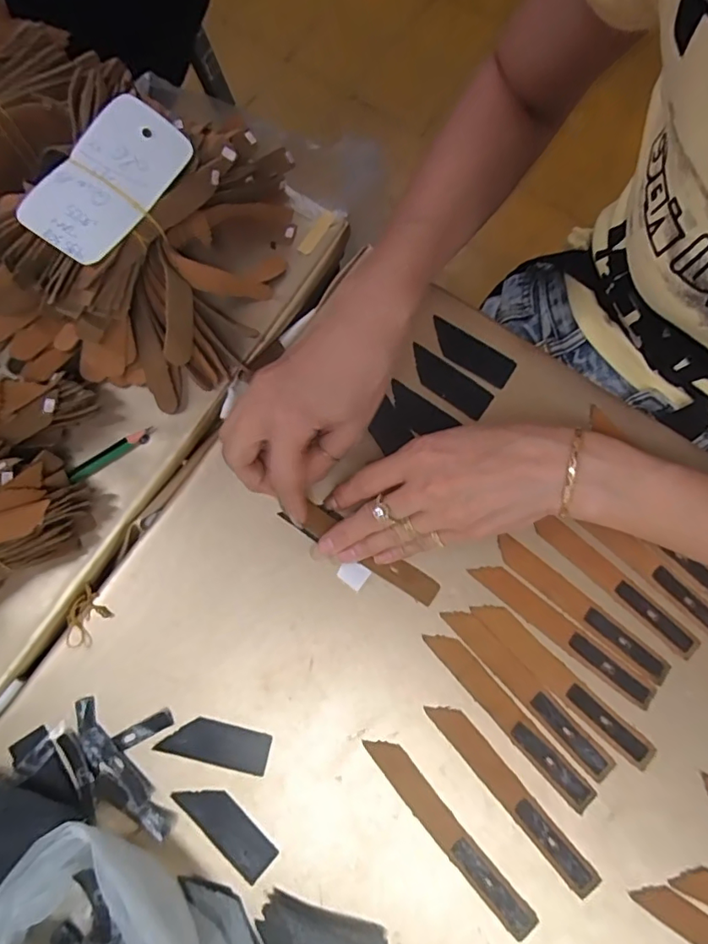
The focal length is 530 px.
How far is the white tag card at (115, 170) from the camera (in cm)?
31.2
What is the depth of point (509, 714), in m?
0.314
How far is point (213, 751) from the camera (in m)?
0.311
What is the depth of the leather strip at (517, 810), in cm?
30.8
